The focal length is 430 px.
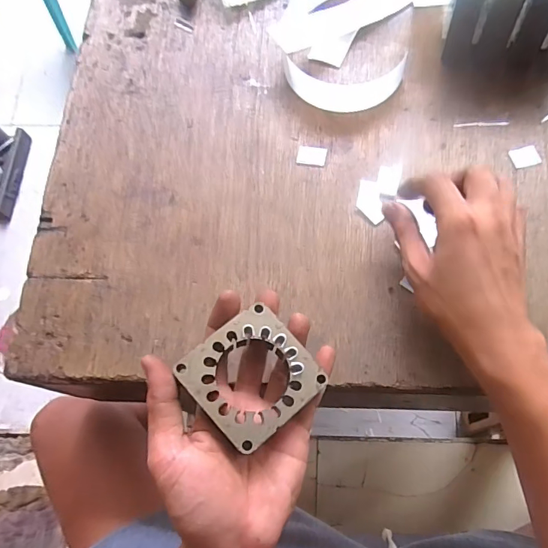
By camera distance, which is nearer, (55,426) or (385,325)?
(385,325)

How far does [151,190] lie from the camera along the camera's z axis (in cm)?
42.9

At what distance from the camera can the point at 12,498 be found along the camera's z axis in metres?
0.814

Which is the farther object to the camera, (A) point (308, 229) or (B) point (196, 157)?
(B) point (196, 157)

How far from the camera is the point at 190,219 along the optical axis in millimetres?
412

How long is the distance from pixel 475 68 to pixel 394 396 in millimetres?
335

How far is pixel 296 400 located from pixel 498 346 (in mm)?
138

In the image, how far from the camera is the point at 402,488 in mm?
707

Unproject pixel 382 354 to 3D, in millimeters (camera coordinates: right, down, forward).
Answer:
(90, 66, 336)

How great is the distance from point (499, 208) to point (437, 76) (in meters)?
0.212

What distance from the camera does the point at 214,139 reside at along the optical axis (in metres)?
0.444

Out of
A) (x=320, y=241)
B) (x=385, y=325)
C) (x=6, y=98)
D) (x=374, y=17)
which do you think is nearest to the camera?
(x=385, y=325)

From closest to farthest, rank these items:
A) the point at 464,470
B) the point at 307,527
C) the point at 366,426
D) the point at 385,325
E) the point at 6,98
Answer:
the point at 385,325 < the point at 307,527 < the point at 464,470 < the point at 366,426 < the point at 6,98

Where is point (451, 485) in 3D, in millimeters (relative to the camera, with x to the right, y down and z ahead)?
(317, 378, 691)

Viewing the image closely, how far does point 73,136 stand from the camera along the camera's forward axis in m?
0.465

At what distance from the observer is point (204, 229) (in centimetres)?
40.6

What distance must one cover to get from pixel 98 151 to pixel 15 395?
0.856 metres

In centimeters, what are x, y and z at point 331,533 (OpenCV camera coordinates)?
(6.2, 27.8, 42.1)

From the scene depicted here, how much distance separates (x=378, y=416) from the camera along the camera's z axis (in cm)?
91.8

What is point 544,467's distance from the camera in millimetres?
246

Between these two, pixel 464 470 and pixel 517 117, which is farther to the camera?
pixel 464 470

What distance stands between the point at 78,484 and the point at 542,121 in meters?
0.598

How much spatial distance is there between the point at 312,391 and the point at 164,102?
1.098ft
